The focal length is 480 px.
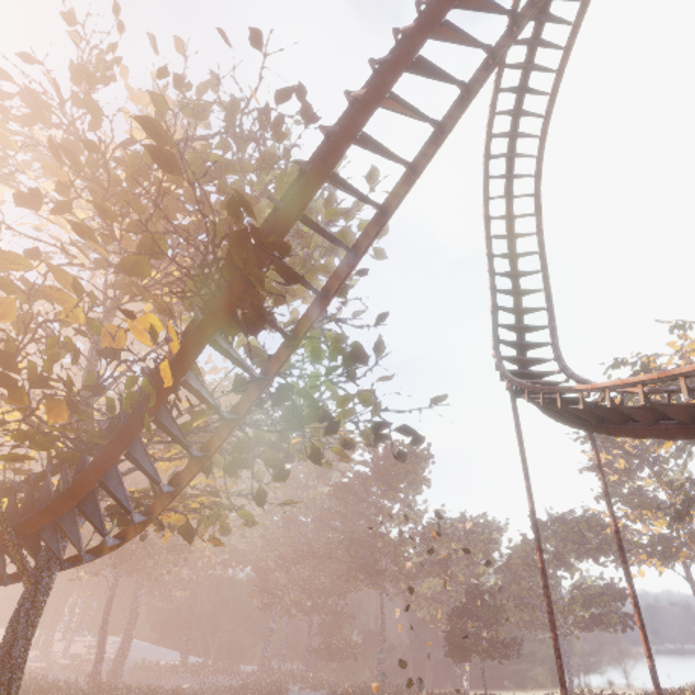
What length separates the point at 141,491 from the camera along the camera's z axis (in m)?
16.5

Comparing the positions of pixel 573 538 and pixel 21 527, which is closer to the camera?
pixel 21 527

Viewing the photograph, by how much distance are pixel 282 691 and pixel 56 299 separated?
206ft

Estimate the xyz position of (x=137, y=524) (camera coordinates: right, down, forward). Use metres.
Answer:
(-4.10, 3.39, 10.24)

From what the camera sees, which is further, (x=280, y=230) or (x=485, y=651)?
(x=485, y=651)

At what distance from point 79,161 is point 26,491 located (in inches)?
302

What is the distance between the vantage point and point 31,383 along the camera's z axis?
8237mm

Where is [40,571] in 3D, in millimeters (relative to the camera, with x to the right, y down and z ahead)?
(-6369, 4566, 11083)

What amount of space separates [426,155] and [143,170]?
5368mm

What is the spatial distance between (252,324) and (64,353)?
5705 mm

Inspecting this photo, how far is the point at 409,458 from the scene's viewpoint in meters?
64.3

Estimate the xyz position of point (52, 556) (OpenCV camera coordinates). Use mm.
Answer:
(-6240, 4338, 11255)

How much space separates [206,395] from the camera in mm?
8951

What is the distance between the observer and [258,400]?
30.0 ft

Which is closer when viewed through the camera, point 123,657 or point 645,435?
point 645,435

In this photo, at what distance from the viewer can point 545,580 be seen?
40.2 ft

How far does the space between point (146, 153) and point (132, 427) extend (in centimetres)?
519

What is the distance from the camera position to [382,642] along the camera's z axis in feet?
195

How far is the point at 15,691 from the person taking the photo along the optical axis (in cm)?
1034

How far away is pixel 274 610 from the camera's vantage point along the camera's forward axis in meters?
77.6

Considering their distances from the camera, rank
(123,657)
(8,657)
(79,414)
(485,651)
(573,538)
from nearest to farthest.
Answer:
(79,414) → (8,657) → (485,651) → (123,657) → (573,538)

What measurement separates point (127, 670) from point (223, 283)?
77.5m

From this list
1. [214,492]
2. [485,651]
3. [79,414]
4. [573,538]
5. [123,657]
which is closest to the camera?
[79,414]
